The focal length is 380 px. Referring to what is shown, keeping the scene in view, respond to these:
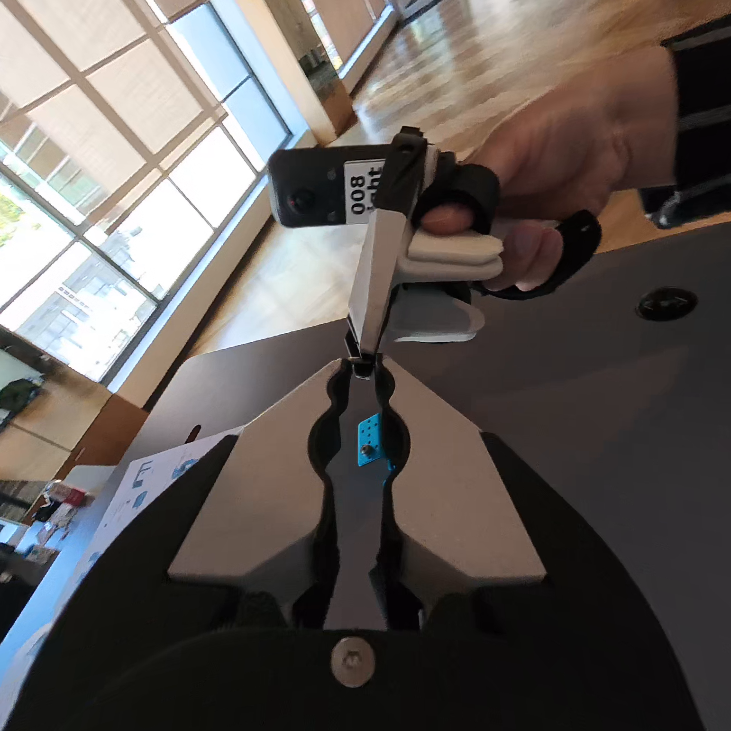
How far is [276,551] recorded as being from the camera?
2.57 inches

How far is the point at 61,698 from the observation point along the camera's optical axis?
4.7cm

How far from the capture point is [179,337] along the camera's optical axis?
11.776ft

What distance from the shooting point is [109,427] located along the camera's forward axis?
2636 millimetres

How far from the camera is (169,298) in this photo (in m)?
3.866

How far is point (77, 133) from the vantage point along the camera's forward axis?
3455 mm

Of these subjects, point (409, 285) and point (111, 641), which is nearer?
point (111, 641)

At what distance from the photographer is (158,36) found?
4.170 m

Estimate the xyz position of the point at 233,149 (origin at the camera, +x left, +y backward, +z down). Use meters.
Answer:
(1.611, -4.881, -2.592)

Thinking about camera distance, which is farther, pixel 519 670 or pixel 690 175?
pixel 690 175

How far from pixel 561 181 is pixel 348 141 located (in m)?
5.755

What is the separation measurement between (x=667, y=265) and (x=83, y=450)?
309.0 centimetres

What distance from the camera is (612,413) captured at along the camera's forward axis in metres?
0.253

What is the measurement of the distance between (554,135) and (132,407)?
10.471ft

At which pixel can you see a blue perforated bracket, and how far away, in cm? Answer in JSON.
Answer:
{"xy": [370, 447], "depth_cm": 29.4}

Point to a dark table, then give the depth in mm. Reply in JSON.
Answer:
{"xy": [599, 434], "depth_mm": 248}

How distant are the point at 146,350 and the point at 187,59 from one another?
3373 mm

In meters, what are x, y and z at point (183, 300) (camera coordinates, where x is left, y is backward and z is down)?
(1.724, -3.684, -0.592)

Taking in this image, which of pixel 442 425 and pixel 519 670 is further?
pixel 442 425
